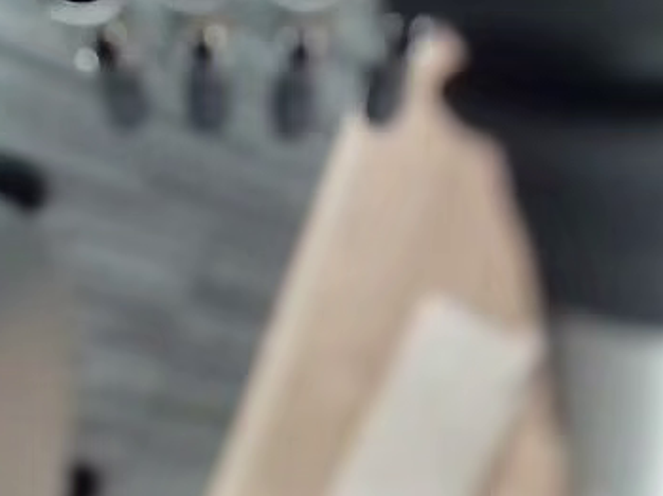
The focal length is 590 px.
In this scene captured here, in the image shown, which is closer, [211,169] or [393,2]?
[393,2]

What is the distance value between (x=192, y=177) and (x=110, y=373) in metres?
0.198

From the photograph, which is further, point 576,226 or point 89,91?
point 89,91

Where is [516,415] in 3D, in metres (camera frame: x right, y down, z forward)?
(0.186, 0.172, 0.612)

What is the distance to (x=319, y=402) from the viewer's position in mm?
555

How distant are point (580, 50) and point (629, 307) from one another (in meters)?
0.050

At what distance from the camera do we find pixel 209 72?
5.54 inches

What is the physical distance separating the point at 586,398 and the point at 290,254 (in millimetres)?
448

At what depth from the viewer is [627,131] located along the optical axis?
93mm

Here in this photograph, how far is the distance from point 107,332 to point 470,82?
484 mm

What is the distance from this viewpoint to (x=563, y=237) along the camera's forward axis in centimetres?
11.2

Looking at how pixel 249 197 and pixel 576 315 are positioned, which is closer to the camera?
pixel 576 315

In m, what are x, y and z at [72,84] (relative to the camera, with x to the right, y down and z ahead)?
(-0.218, -0.137, 0.495)

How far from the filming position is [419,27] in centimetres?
10.9

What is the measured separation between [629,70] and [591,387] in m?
0.069

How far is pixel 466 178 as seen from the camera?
58.2 centimetres

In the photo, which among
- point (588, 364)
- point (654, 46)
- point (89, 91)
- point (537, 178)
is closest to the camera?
point (654, 46)

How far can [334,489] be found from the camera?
0.562m

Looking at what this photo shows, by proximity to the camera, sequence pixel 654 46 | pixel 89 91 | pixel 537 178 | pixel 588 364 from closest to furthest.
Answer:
1. pixel 654 46
2. pixel 537 178
3. pixel 588 364
4. pixel 89 91

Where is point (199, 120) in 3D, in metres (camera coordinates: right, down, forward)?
(-0.032, -0.031, 0.147)

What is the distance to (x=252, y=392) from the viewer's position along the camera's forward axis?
0.568 metres

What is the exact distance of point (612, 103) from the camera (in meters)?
0.093

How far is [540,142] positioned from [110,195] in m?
0.472
